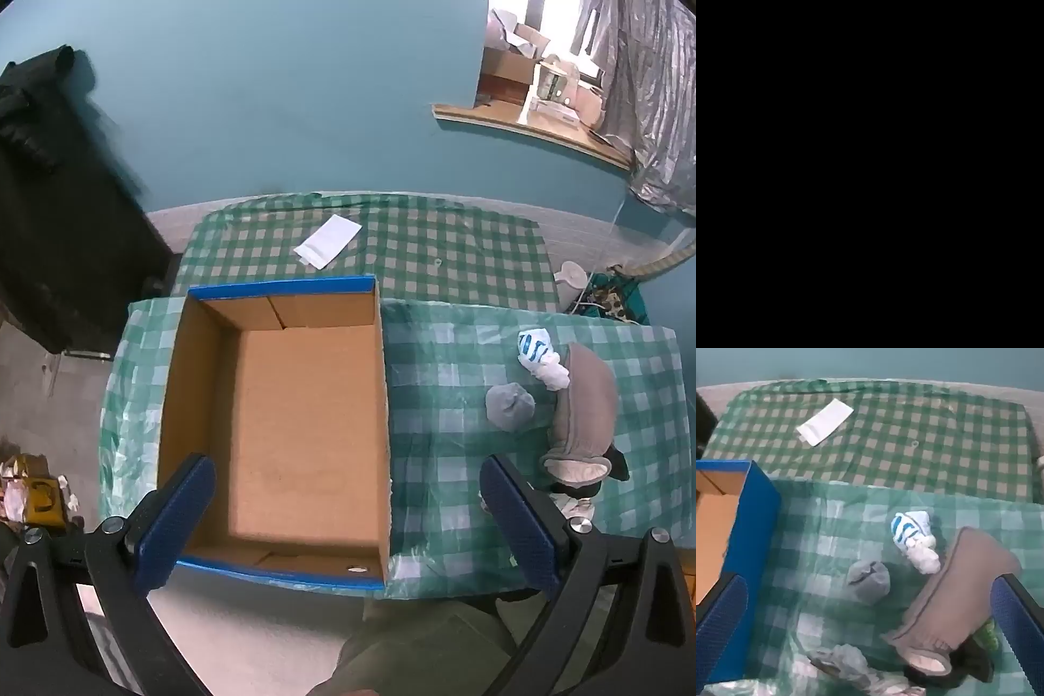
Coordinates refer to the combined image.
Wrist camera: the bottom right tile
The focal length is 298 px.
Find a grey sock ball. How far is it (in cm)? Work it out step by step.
Location: (868, 579)
Edge pixels: (858, 561), (881, 598)
Size in pixels = sqrt((881 - 858)^2 + (598 - 561)^2) = 44 px
True size ≈ 5.6 cm
Depth = focal length * true size / size in pixels = 298 * 5.6 / 44 = 37.9 cm
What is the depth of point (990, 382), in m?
0.886
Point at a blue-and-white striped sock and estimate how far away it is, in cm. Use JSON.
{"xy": [912, 531], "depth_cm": 37.8}
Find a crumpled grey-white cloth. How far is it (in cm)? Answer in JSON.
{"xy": [866, 671], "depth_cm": 30.1}
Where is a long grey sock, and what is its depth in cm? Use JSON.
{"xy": [952, 590], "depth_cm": 32.9}
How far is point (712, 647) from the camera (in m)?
0.076
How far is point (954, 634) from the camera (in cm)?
28.8
